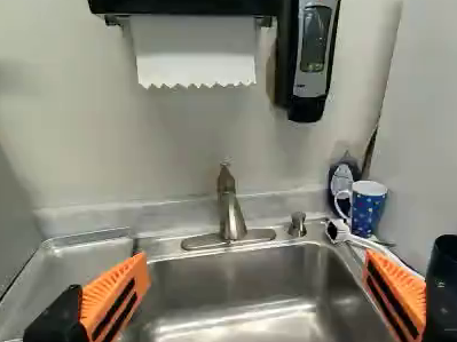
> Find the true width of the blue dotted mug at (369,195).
12.9 centimeters
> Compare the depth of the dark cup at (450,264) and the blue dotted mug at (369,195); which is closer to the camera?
the dark cup
